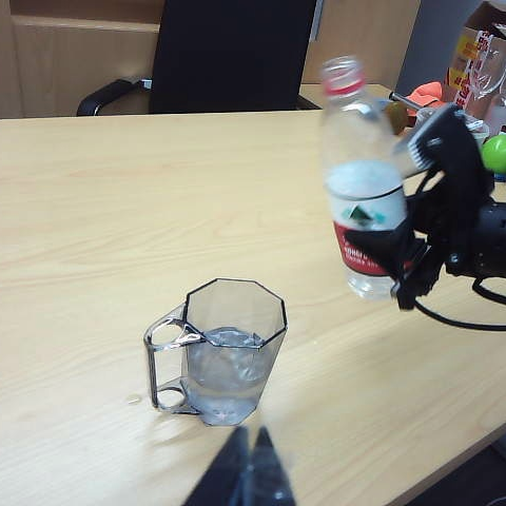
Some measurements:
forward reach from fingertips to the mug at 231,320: 0.265 metres
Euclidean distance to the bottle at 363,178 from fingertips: 0.307 metres
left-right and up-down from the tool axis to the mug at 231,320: Left by 0.050 metres, down by 0.168 metres
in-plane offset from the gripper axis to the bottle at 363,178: Right by 0.058 metres, down by 0.052 metres
